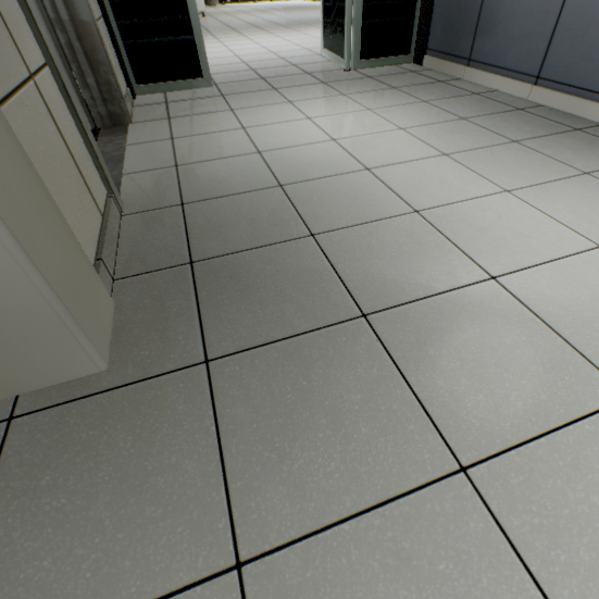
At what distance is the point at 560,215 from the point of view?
1458 millimetres

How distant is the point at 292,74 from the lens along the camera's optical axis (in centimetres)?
373

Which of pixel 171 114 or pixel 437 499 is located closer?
pixel 437 499

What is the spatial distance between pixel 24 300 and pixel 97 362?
0.26 metres

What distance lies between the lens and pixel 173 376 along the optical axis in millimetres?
994

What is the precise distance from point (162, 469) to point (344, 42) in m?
4.32

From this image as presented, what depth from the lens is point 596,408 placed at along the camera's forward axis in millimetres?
838

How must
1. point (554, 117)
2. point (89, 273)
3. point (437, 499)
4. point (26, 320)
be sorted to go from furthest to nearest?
point (554, 117) → point (89, 273) → point (26, 320) → point (437, 499)

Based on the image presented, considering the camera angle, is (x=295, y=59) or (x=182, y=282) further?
(x=295, y=59)

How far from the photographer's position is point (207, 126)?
8.46 feet

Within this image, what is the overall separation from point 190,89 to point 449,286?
342 cm

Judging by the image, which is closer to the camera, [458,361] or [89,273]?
[458,361]

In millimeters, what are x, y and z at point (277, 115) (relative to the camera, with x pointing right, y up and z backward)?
(-163, 1434, -2687)

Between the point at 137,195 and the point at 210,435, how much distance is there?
144 centimetres

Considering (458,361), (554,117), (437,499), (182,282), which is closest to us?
(437,499)

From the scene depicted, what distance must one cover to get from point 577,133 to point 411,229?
1.65m

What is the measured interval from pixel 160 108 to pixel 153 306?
2.55 metres

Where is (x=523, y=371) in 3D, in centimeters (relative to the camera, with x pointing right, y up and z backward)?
(61, -19, -93)

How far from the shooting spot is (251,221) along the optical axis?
157 centimetres

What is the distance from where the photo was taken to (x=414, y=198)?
164 cm

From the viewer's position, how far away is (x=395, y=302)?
1144mm

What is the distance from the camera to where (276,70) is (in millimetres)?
3934

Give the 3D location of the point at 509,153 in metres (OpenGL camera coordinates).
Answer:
(1.22, 0.85, -1.95)
